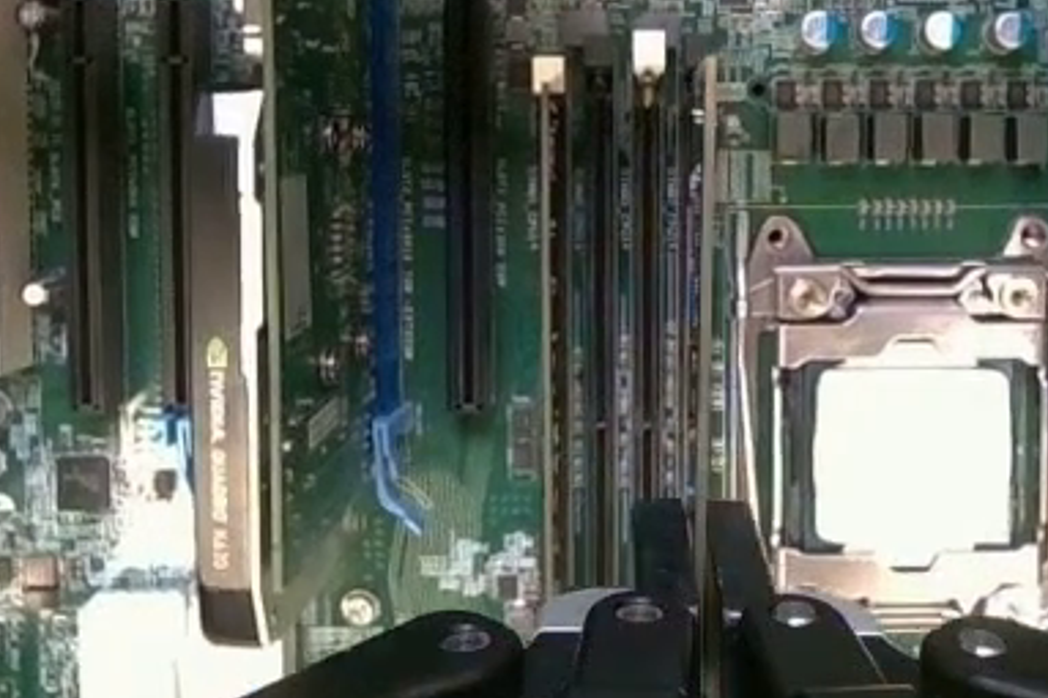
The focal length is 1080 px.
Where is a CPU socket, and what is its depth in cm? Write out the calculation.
Location: (907, 384)
Edge pixels: (911, 261), (911, 633)
Size in the image = 633 - 261 = 372 px
Actual size ≈ 8.2 cm
Distance from the camera = focal length * actual size / size in the image = 1080 * 8.2 / 372 = 23.8 cm
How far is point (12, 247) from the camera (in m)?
0.226
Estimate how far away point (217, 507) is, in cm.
16.8
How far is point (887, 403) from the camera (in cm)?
23.2
